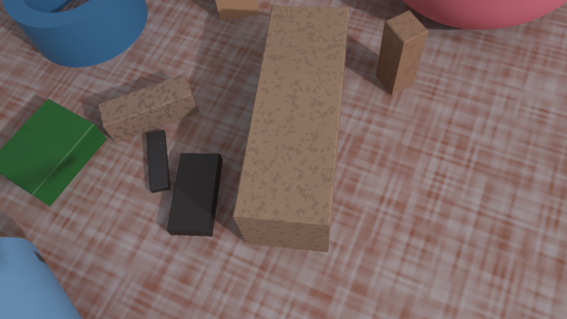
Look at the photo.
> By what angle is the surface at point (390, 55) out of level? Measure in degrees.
90
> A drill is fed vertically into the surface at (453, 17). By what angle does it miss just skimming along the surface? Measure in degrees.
18
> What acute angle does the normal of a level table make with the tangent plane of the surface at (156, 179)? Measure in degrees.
90
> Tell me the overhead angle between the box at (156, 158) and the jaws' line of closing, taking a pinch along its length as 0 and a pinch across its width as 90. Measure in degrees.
81
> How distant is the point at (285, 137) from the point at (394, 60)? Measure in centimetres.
10.7
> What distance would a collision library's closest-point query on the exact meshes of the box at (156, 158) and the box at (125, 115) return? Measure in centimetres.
0.4
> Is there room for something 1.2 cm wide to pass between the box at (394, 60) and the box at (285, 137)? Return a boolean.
true
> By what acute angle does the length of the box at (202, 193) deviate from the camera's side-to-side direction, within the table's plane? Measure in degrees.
86
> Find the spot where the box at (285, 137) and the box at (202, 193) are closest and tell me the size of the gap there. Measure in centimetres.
2.5
